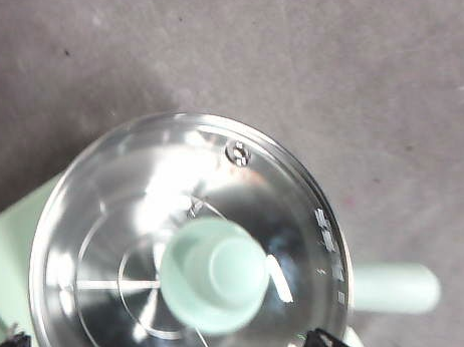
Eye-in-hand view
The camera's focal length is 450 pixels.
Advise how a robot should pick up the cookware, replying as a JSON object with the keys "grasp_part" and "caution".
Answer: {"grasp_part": "the pale green handle sticking out on the right", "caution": "keep it level so that nothing slides off or spills"}
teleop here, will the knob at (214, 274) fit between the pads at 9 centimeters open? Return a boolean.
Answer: True
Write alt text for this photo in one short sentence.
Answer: A pot with a shiny lid, a mint-green knob and a matching side handle, seen from above on a grey surface.
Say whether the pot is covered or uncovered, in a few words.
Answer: Covered, with its lid on
